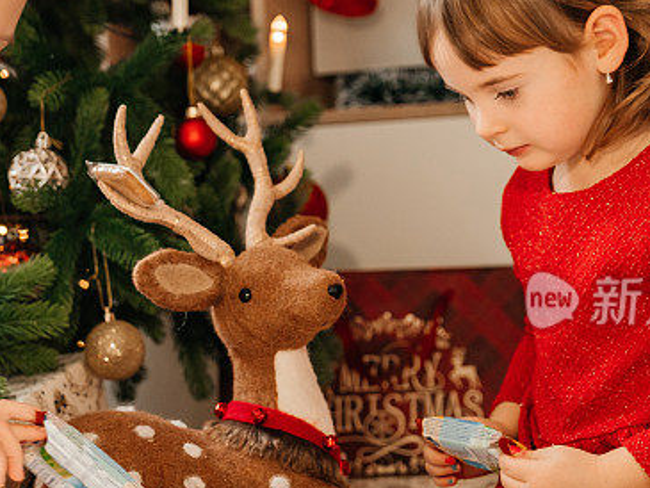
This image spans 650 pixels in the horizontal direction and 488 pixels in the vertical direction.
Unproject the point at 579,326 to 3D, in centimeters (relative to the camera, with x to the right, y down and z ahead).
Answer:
(23, 7, 124)

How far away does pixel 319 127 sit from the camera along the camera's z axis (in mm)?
2183

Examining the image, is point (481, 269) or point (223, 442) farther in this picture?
point (481, 269)

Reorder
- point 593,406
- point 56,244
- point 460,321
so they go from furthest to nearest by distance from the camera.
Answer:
point 460,321
point 56,244
point 593,406

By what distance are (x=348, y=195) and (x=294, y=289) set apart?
34.2 inches

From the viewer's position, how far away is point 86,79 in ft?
5.15

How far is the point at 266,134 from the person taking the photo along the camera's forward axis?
73.2 inches

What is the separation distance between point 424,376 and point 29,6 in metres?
0.76

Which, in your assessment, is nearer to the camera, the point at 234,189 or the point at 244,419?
the point at 244,419

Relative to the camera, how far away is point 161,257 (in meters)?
1.29

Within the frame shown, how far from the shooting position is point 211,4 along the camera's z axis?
1838mm

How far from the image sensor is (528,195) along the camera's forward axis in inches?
53.4

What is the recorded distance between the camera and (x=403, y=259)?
216cm

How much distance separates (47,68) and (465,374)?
749 millimetres

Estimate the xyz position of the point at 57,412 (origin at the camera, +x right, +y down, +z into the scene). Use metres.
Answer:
(-0.29, 0.19, 1.49)

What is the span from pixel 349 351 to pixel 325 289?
653 millimetres

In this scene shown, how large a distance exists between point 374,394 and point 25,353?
62 cm

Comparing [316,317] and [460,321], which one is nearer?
[316,317]

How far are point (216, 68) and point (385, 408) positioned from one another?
55 cm

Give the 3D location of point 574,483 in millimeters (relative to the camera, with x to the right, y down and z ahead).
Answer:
(205, 198, 1140)

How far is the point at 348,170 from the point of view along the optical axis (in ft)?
7.14

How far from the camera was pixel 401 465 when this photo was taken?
1.95m

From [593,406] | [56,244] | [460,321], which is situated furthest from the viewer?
[460,321]
